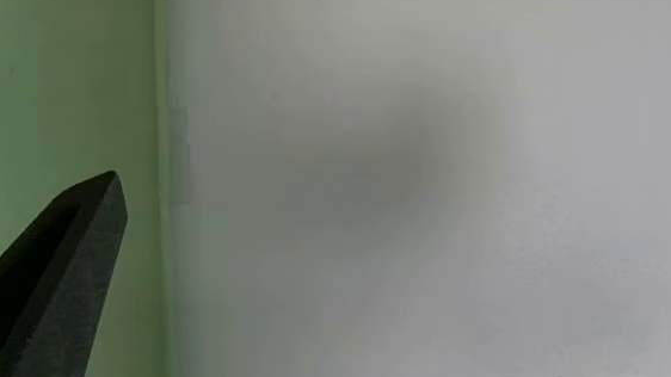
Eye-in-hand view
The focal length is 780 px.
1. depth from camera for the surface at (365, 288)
0.253 meters.
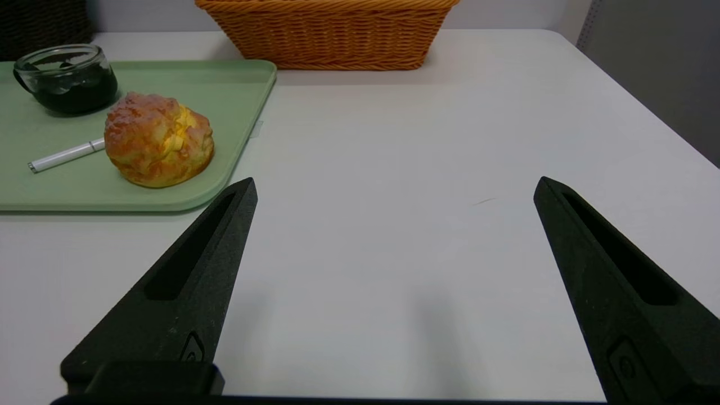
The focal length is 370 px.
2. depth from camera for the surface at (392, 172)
0.300 meters.
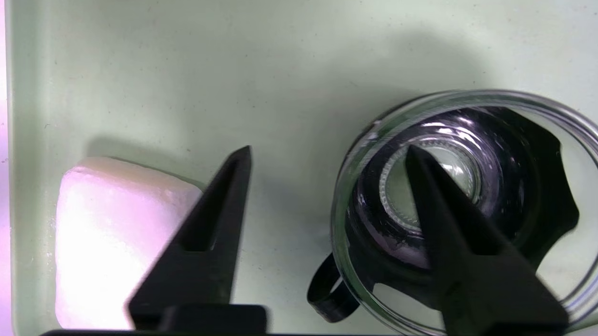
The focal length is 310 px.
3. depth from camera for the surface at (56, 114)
0.152 meters.
